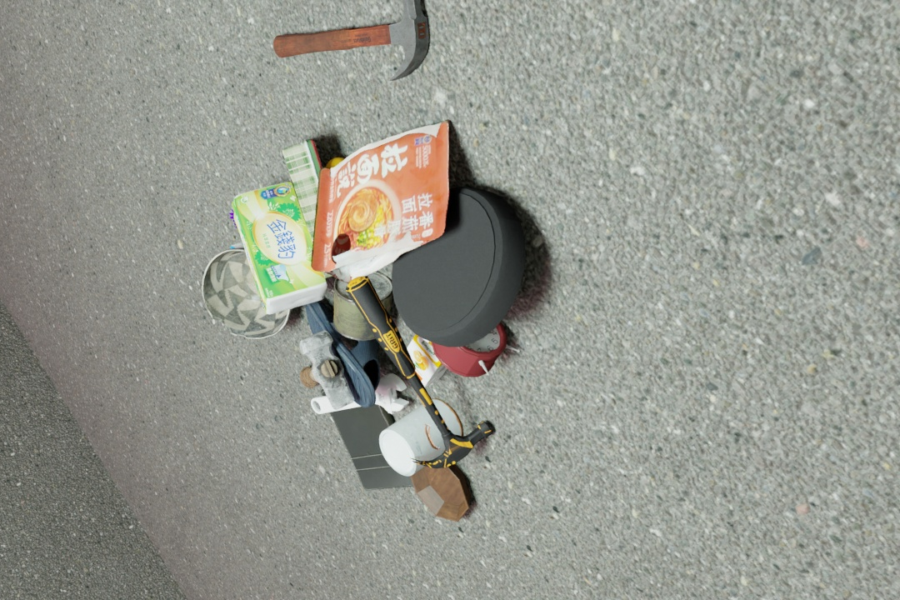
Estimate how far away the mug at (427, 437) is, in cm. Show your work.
Opposite edges: (386, 462), (457, 413)
Actual size ~ 13.3 cm
Size in pixels = sqrt((457 - 386)**2 + (462 - 413)**2) = 86 px
Focal length ~ 760 px
Depth = focal length * actual size / size in pixels = 760 * 13.3 / 86 = 117.5 cm
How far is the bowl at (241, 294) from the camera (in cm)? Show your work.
Opposite edges: (213, 257), (273, 335)
Actual size ~ 18.2 cm
Size in pixels = sqrt((273 - 213)**2 + (335 - 257)**2) = 98 px
Depth = focal length * actual size / size in pixels = 760 * 18.2 / 98 = 141.1 cm
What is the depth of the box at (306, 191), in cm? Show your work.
Opposite edges: (285, 148), (312, 235)
Actual size ~ 13.9 cm
Size in pixels = sqrt((312 - 285)**2 + (235 - 148)**2) = 91 px
Depth = focal length * actual size / size in pixels = 760 * 13.9 / 91 = 116.1 cm
